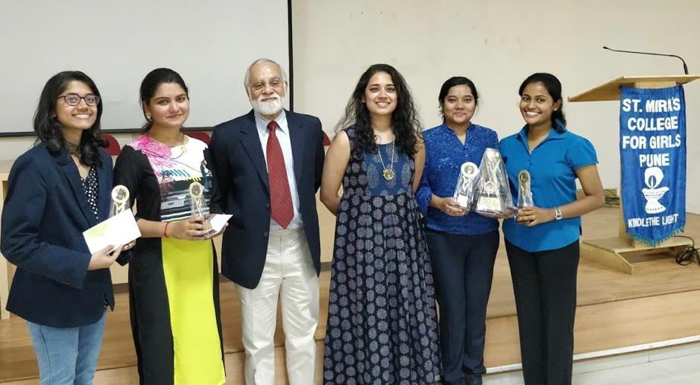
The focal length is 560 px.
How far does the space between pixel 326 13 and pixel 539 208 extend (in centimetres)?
314

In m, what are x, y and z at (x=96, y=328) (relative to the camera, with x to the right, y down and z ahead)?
(-0.79, 0.43, 1.77)

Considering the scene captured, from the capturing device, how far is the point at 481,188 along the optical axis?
2178 mm

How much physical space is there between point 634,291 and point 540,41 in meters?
3.18

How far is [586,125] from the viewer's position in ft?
19.5

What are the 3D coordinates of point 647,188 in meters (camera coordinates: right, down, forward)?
(1.84, -0.02, 3.48)

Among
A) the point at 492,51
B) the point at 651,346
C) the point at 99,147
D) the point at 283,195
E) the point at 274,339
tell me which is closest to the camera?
the point at 99,147

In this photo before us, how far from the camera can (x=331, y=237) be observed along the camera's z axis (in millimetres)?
3750

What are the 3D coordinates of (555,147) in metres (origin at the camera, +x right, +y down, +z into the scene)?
(0.83, -0.18, 2.28)

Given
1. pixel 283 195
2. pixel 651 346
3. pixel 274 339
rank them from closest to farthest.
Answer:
1. pixel 283 195
2. pixel 274 339
3. pixel 651 346

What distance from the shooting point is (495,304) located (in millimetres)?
3000

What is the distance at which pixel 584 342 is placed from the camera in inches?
116

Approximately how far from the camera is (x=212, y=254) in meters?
2.06

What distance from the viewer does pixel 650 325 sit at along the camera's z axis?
3.07 metres

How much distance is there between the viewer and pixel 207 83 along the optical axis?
14.2ft

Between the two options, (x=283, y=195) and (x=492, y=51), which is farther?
(x=492, y=51)

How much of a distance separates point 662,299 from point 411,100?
196 centimetres

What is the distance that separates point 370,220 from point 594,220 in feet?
12.4

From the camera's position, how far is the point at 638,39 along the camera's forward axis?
232 inches

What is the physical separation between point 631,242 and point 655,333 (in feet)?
2.69

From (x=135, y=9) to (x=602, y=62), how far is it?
4.51 metres

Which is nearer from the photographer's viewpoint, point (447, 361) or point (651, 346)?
point (447, 361)

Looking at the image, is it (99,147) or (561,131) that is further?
(561,131)
